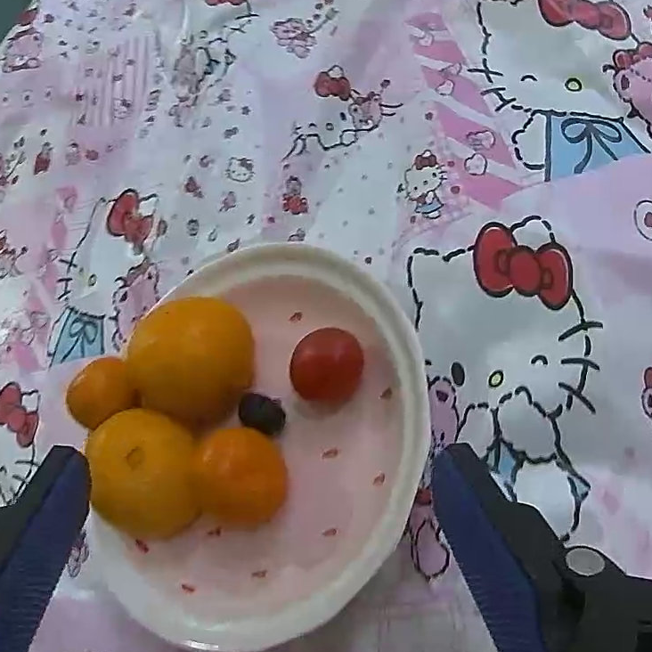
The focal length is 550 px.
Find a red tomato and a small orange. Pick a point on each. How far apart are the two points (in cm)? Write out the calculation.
Red tomato: pixel (324, 370), depth ≈ 23.1 cm
Small orange: pixel (240, 470), depth ≈ 22.5 cm
Offset across the image ≈ 5.5 cm
Depth offset = 23.1 - 22.5 = 0.6 cm
Distance = sqrt(offset across the image^2 + depth offset^2) = sqrt(5.5^2 + 0.6^2) = 5.5 cm
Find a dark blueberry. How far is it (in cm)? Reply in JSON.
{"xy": [260, 414], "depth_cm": 24.9}
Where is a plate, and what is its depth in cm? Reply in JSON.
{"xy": [220, 590], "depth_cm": 23.1}
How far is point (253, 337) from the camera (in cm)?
27.2
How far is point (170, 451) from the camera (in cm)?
24.3
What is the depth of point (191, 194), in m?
0.342
